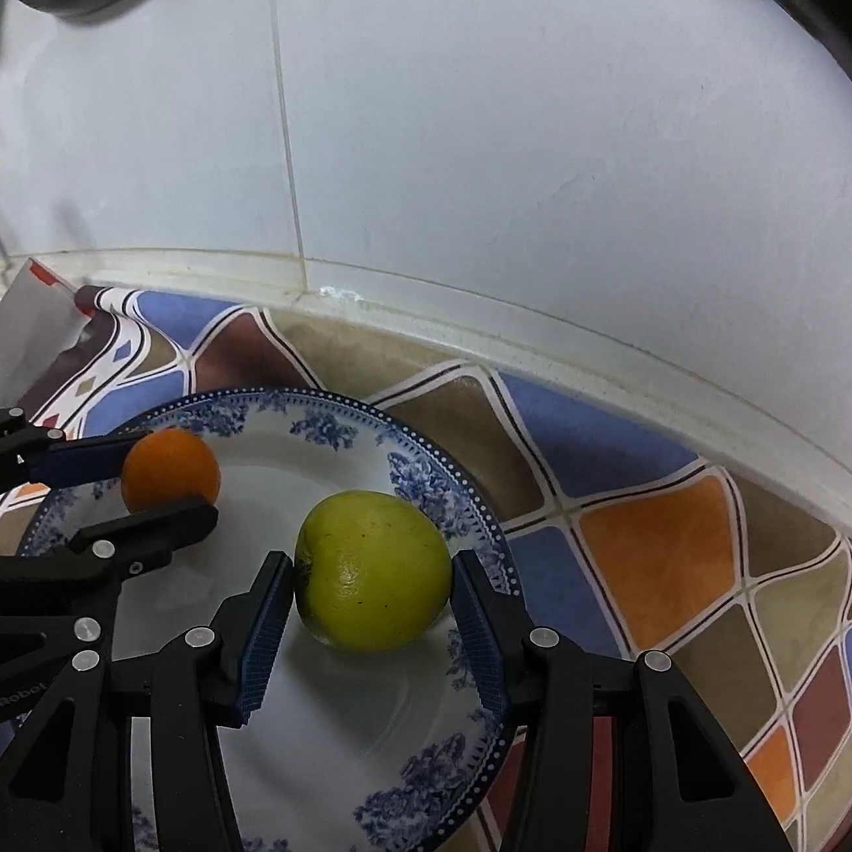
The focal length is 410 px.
Would the small yellow fruit located at <373, 569> go between two walls 2 centimetres apart?
Answer: No.
Estimate depth: the blue-rimmed plate. Don't use digits.
Answer: Ten centimetres.
